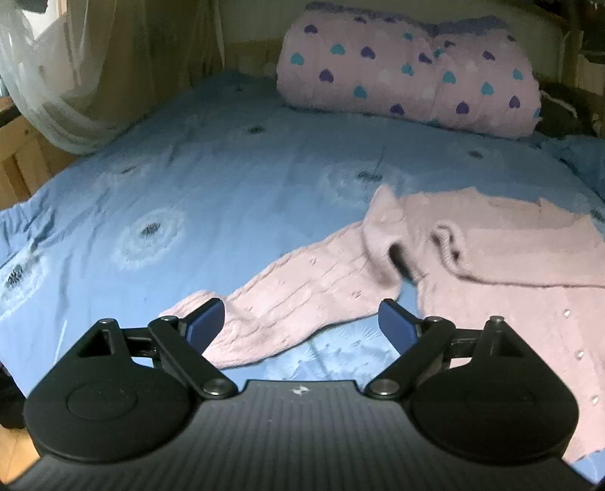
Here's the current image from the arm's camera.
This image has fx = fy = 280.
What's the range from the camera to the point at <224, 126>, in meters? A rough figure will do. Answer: The camera is 0.78 meters from the point at <224, 126>.
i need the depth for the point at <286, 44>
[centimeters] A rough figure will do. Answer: The point at <286, 44> sits about 71 centimeters away.
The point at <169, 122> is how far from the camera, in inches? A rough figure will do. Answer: 33 inches or so.
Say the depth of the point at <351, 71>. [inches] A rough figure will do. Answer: 28 inches or so.
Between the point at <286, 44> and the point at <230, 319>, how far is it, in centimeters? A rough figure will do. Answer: Close to 80 centimeters.
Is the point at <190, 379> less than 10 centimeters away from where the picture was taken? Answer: yes
